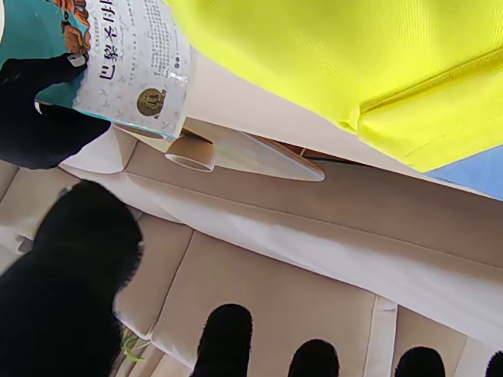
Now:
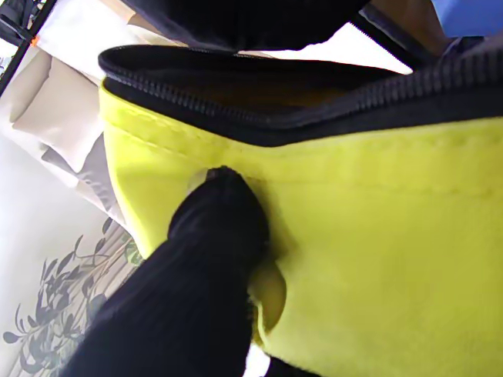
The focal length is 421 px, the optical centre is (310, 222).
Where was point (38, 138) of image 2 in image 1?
[14, 230]
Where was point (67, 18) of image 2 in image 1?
hidden
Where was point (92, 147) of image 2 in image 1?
hidden
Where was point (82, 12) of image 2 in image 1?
hidden
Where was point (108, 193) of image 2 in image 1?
hidden
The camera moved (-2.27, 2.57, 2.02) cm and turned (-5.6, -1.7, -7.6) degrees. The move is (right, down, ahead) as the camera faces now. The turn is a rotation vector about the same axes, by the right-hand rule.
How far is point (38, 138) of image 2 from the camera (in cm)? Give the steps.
Match in image 1: (14, 230)
Lens distortion: small
Corrected for the turn = (14, 230) rotated by (5.6, 1.7, 7.6) degrees = (34, 151)
Disparity in y = 151 - 138 = 13 px
Pixels from centre = 151 - 222 = -71 px
Depth = (focal length * move down - pixels from centre * move ahead) / disparity = (421 * 2.57 - (-71) * 2.02) / 13 = (1081.97 - (-143.42)) / 13 = 1225.39 / 13 = 94.3 cm
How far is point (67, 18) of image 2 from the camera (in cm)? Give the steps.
Match in image 1: hidden, so can't triangulate
Estimated depth ≈ 97.7 cm
